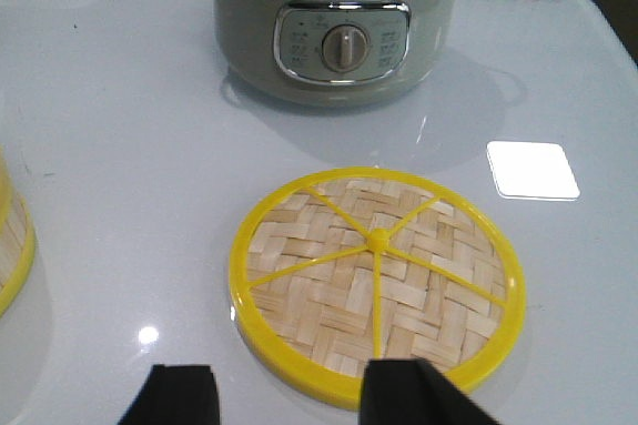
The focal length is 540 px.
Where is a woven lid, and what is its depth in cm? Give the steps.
Location: (361, 265)
Edges: (235, 306), (517, 262)
Size in pixels = sqrt((517 - 235)^2 + (306 - 262)^2) = 285 px
Real size ≈ 21.4 cm
Depth = focal length * real size / size in pixels = 540 * 21.4 / 285 = 40.5 cm
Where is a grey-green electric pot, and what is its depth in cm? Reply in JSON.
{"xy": [313, 52], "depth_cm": 48.4}
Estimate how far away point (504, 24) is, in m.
0.672
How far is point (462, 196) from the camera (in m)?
0.487
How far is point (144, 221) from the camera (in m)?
0.463
